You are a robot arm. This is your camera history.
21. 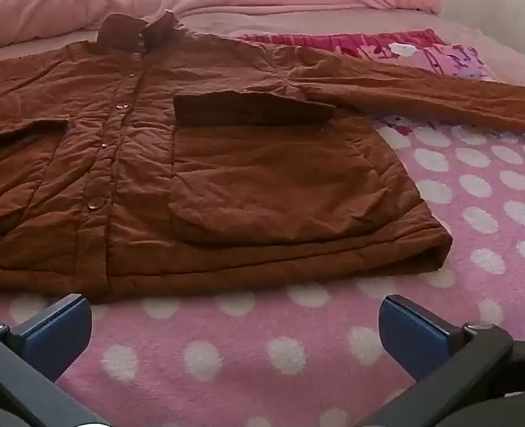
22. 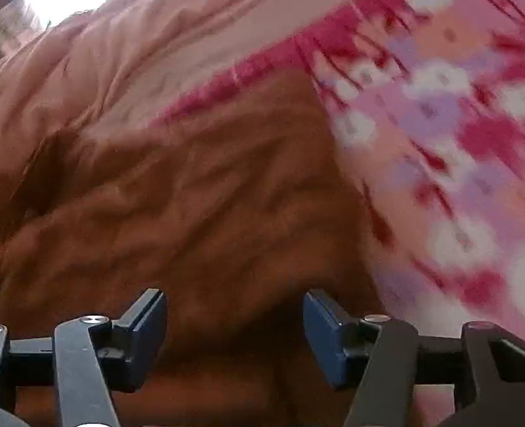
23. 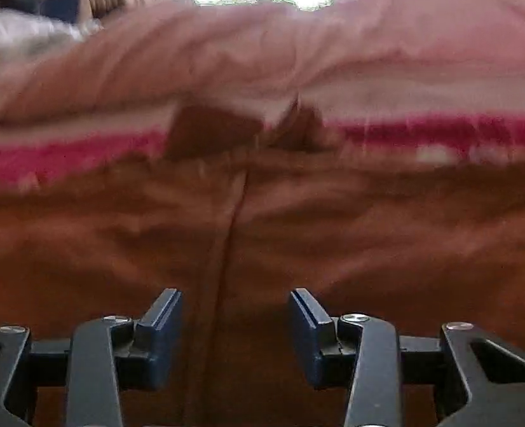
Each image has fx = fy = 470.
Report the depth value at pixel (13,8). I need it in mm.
2027 millimeters

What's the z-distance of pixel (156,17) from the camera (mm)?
732 millimeters

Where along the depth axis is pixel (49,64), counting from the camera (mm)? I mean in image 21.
653 millimeters

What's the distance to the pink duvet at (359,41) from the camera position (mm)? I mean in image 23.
759 millimeters

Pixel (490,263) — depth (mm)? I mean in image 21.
371 millimeters

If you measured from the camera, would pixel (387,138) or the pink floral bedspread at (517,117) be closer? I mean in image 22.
the pink floral bedspread at (517,117)

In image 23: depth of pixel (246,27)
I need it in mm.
773 millimeters

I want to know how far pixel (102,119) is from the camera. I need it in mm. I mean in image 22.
727 millimeters

